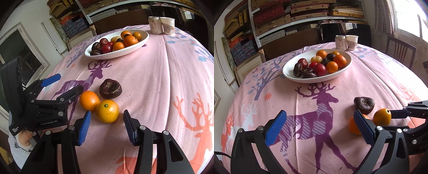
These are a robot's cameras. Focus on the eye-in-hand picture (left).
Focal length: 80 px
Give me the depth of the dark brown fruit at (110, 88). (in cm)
Around 14.4 cm.
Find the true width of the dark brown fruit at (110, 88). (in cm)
4.0 cm wide.
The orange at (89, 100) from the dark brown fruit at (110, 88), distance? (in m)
Just about 0.042 m.
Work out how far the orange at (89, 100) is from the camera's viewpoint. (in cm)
Estimated at 14.0 cm.
